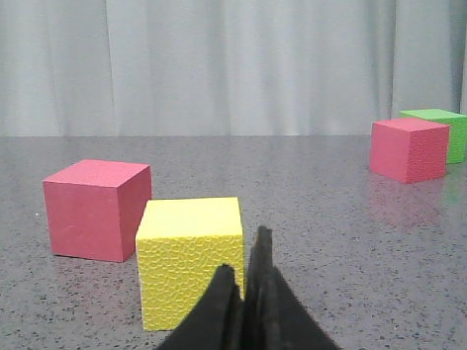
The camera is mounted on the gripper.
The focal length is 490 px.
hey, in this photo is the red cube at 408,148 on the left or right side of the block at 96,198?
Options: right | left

right

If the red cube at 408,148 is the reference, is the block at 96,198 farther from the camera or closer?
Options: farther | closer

closer

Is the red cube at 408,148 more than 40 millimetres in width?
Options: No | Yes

Yes

